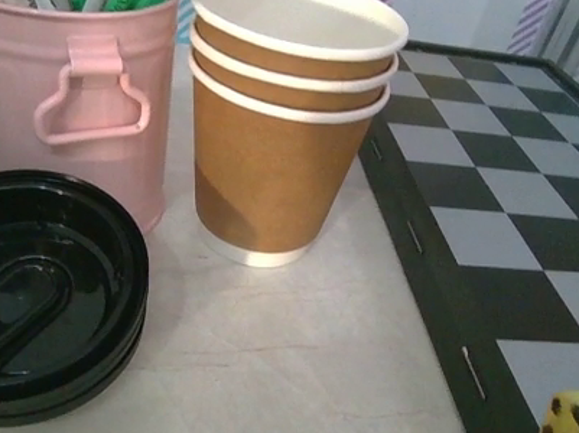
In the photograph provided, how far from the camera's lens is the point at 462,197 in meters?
0.288

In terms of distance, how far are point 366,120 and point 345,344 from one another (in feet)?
0.318

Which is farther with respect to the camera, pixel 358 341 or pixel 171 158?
pixel 171 158

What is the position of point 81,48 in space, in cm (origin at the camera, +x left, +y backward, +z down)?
(7.4, -19.6, -6.0)

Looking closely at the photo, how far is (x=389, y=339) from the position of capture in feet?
0.848

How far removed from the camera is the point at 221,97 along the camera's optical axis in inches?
8.58

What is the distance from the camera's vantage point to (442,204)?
280 mm

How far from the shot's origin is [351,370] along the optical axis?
0.241 m

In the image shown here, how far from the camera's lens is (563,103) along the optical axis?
414 millimetres

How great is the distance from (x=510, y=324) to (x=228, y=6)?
0.573ft

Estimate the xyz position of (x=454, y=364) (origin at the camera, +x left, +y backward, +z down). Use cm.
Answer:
(-6.8, -23.9, 6.1)

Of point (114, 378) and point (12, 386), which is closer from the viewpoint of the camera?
point (12, 386)

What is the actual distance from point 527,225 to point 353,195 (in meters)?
0.102

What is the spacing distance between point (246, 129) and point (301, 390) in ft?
0.347

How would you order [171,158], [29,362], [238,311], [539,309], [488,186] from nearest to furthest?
1. [29,362]
2. [539,309]
3. [238,311]
4. [488,186]
5. [171,158]

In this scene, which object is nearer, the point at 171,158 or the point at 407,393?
the point at 407,393

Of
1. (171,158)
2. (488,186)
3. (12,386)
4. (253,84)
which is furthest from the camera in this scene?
(171,158)

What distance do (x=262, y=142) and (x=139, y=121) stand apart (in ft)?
0.167

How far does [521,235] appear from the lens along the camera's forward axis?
271 millimetres

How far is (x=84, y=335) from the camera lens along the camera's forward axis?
19.6 cm

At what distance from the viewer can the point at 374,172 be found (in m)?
0.349

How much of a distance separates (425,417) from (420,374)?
0.070ft

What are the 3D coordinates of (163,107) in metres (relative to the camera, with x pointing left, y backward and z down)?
(0.055, -0.245, -0.048)
